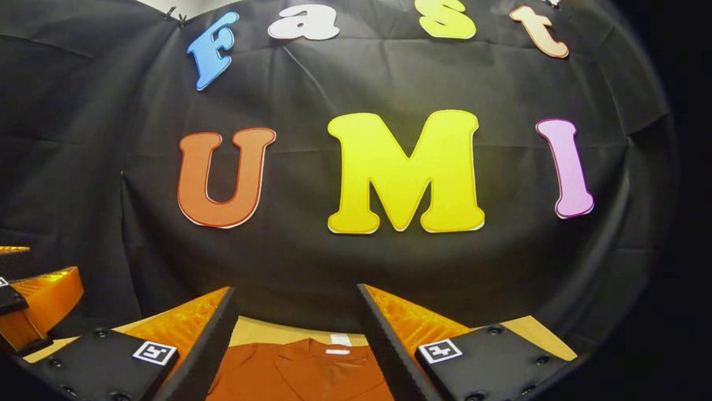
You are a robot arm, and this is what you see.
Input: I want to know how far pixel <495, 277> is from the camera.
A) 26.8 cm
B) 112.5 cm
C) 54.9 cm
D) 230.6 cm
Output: C
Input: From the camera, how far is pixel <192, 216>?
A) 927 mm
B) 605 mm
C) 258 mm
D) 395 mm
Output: B
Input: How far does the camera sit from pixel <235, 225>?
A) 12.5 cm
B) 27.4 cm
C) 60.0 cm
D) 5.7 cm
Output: C
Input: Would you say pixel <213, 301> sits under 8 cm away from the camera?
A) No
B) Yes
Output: A
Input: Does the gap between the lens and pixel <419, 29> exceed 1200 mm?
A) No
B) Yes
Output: A
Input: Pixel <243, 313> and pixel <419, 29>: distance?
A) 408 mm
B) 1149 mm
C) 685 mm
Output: B
